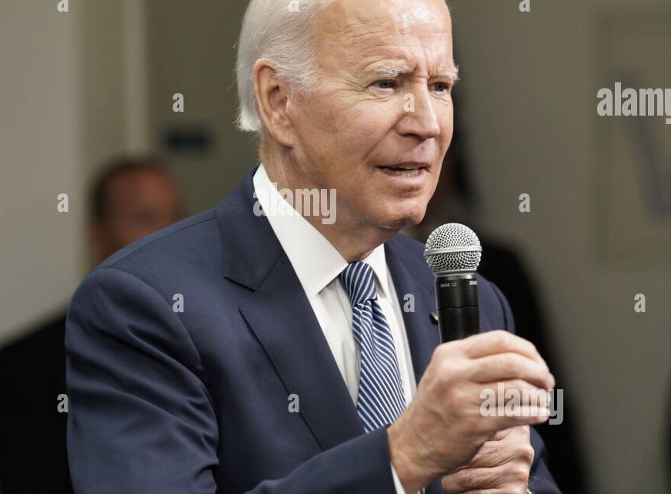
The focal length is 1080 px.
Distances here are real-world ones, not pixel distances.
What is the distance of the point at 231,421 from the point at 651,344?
4.92 feet

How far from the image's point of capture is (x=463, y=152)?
2.95 m

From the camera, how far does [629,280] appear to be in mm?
2886

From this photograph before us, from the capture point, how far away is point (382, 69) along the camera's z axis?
74.4 inches

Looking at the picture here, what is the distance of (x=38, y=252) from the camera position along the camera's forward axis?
10.1ft

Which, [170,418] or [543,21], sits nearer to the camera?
[170,418]

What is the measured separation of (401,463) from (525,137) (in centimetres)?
161

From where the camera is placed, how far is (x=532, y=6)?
2920 mm

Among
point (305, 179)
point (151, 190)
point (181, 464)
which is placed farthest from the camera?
point (151, 190)

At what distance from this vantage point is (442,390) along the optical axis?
4.82 feet

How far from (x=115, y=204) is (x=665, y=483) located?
1623mm

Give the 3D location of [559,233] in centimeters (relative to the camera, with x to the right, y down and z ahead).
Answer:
(59, -3, 286)

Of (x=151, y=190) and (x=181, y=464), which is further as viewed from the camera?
(x=151, y=190)

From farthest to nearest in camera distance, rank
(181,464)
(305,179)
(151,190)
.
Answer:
1. (151,190)
2. (305,179)
3. (181,464)

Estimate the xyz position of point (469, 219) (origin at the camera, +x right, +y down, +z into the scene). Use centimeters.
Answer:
(35, -7, 284)

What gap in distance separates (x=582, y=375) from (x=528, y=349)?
1.47 metres

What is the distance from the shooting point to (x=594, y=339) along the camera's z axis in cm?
285

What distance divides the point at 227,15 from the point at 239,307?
1.22 meters

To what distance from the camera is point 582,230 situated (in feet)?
9.48

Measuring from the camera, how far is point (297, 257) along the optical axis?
6.32 feet

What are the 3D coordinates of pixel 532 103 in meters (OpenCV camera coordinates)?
(0.54, -0.39, 2.98)

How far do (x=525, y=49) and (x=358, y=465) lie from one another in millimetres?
1721

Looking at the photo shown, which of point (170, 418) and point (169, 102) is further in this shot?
point (169, 102)
